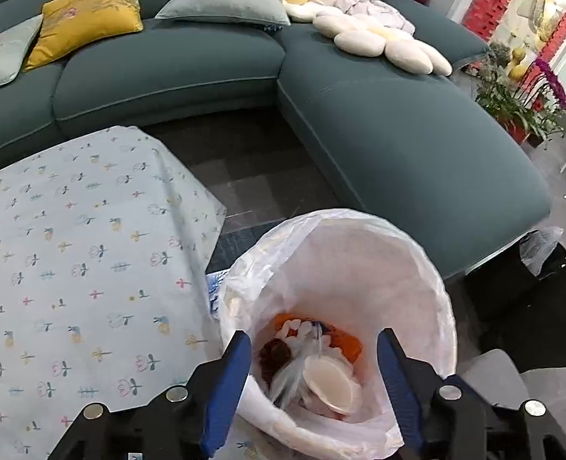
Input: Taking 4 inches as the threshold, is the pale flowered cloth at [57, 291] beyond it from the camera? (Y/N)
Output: Y
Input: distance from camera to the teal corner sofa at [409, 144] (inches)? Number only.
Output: 22.9
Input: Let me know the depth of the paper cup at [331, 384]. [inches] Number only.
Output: 15.4
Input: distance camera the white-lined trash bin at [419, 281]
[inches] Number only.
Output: 12.8
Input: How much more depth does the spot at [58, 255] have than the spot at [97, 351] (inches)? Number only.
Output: 1.8
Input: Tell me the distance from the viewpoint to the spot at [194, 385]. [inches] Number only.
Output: 3.3
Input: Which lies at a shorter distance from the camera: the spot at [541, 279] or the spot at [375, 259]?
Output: spot at [375, 259]
